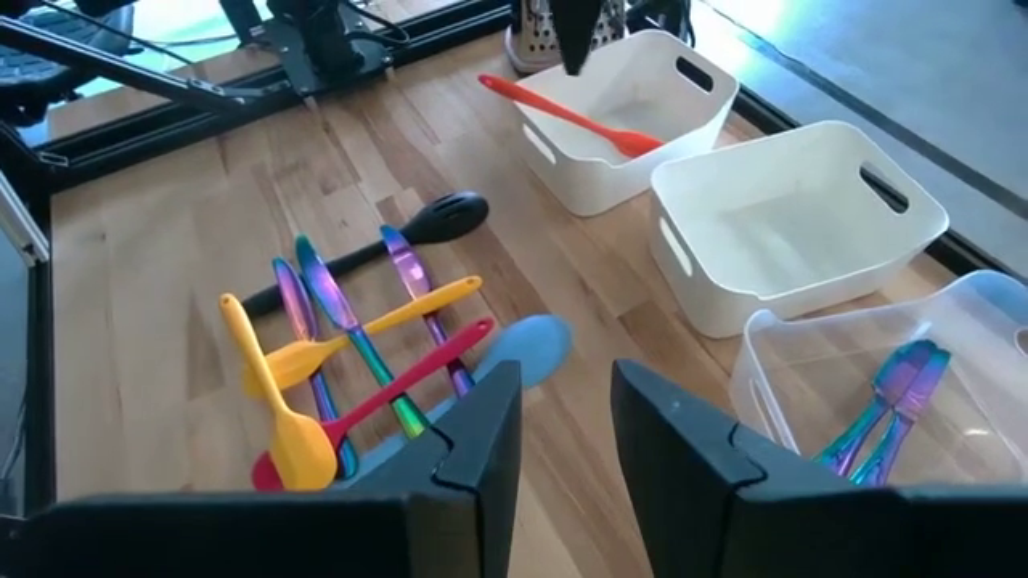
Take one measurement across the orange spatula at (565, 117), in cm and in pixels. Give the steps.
Real size ≈ 17.3 cm
Edges: (484, 85), (650, 151)
Size in the image = √((650 − 484)² + (151 − 85)²) = 179 px
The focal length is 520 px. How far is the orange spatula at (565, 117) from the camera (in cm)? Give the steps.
Depth = focal length × real size ÷ size in the image = 520 × 17.3 ÷ 179 = 50.3 cm
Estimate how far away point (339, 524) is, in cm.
3.4
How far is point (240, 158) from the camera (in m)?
0.605
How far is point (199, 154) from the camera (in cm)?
61.4
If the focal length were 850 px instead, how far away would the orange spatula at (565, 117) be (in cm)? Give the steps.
Depth = focal length × real size ÷ size in the image = 850 × 17.3 ÷ 179 = 82.2 cm
